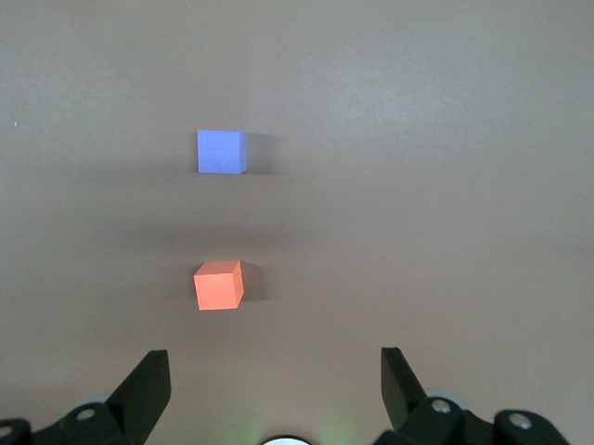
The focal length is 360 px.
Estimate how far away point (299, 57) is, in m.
0.528
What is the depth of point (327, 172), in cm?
56.9
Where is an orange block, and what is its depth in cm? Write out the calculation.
Location: (219, 286)
Edge pixels: (217, 261), (220, 310)
Size in pixels = sqrt((220 - 217)**2 + (310 - 261)**2) = 49 px
Actual size ~ 8.1 cm
Distance = focal length * actual size / size in pixels = 360 * 8.1 / 49 = 59.5 cm
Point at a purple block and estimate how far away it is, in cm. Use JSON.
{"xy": [222, 152], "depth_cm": 50.6}
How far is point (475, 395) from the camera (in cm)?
66.5
